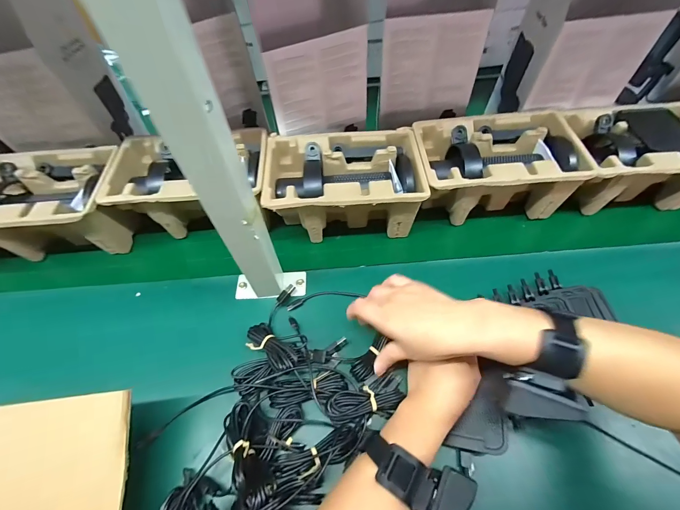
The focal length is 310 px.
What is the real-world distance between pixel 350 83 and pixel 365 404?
1.455ft

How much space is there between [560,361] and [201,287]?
46.8cm

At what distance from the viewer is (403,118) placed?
0.542 metres

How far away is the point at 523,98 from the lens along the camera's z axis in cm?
48.9

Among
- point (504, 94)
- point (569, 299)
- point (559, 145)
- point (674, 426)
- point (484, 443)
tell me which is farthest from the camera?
point (504, 94)

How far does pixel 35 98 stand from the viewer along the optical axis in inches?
18.57

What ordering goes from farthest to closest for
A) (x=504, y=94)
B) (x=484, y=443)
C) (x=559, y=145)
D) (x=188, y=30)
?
(x=504, y=94), (x=559, y=145), (x=484, y=443), (x=188, y=30)

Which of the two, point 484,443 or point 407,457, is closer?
point 407,457

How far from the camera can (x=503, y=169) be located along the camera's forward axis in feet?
1.391

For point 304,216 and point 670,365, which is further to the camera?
point 304,216

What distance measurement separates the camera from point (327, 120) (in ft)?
1.622

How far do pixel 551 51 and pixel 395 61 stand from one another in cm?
21.2

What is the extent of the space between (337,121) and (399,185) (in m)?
0.157

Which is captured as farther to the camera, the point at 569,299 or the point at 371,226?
the point at 371,226

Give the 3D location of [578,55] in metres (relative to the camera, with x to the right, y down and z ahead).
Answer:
(0.340, -0.284, 0.439)

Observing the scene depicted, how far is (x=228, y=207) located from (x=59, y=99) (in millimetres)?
456

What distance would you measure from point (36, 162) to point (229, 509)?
55.2 centimetres

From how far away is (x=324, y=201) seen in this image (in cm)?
40.9

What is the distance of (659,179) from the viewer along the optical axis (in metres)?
0.487

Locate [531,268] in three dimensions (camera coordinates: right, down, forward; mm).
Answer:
(284, 19, 455)

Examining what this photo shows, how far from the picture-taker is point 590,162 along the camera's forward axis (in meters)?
0.423

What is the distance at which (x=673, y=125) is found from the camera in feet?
1.552

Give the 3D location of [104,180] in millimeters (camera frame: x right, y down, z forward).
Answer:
(-333, -106, 436)
